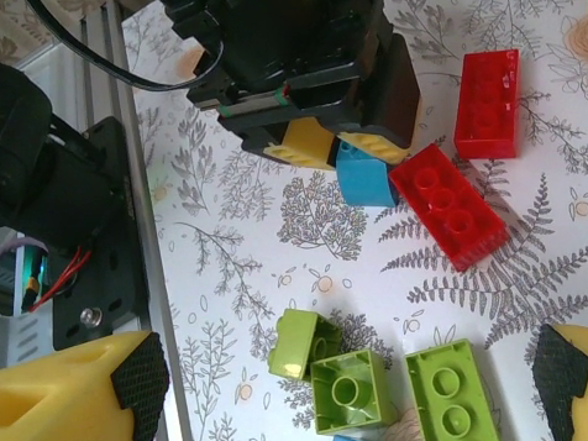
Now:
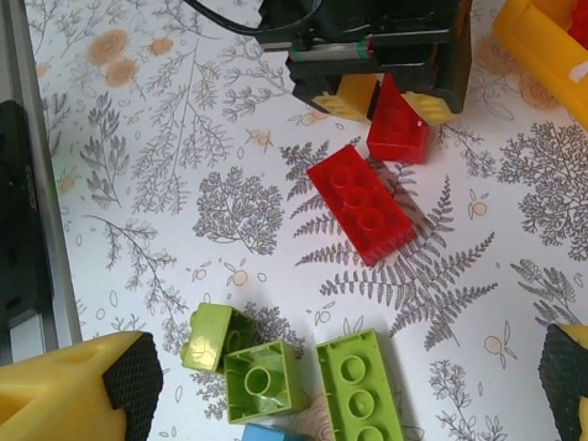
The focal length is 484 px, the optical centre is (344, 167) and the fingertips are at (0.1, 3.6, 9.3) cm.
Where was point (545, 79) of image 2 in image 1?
out of view
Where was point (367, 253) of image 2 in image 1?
[457, 258]
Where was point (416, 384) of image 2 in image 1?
[517, 402]
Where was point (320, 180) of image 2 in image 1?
[403, 183]
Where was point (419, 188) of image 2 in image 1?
[512, 188]
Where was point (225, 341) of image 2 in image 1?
[311, 348]
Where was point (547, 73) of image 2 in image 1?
out of view
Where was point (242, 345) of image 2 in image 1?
[329, 353]
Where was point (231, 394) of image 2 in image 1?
[318, 404]
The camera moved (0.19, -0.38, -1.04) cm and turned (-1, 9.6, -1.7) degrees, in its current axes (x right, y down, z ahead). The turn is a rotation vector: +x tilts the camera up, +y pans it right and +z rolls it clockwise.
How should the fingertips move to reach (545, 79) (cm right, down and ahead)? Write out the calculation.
Match in image 1: out of view, so can't triangulate
Depth ≈ 27.1 cm
Right of the camera = (x − centre x) × depth / focal length = (545 − 344) × 27.1 / 484 = 11.3 cm
Down from the camera = (y − centre y) × depth / focal length = (79 − 167) × 27.1 / 484 = -4.9 cm
From the fingertips = (right, down, depth) − fingertips = (11.3, -4.9, 27.1) − (0.1, 3.6, 9.3) = (11.2, -8.5, 17.8) cm
Would closing now pinch that exact spot? no
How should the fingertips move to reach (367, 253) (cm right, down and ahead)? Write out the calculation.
Match in image 1: (457, 258)
Lens distortion: small
Without the rotation = (457, 258) rotated by (1, -9.6, 1.7) degrees = (371, 249)
Disparity in x = 371 − 367 = 4 px, too small to triangulate
Depth ≈ 25.0 cm
Right of the camera = (x − centre x) × depth / focal length = (367 − 344) × 25.0 / 484 = 1.2 cm
Down from the camera = (y − centre y) × depth / focal length = (253 − 167) × 25.0 / 484 = 4.4 cm
From the fingertips = (right, down, depth) − fingertips = (1.2, 4.4, 25.0) − (0.1, 3.6, 9.3) = (1.1, 0.8, 15.7) cm
Would closing now pinch that exact spot? no
